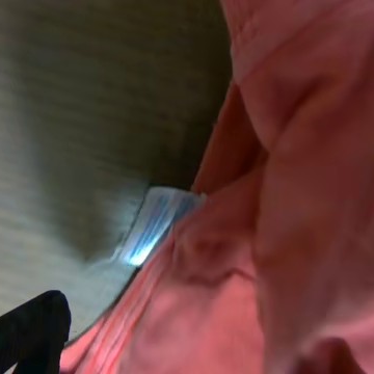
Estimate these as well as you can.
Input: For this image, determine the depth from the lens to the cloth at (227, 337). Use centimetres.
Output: 11.0
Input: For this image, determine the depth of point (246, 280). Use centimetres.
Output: 10.0
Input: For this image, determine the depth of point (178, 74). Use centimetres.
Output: 8.5
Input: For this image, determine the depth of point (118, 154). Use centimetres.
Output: 9.6
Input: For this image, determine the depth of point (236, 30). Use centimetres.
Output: 7.6
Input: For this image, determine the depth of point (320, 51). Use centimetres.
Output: 6.9
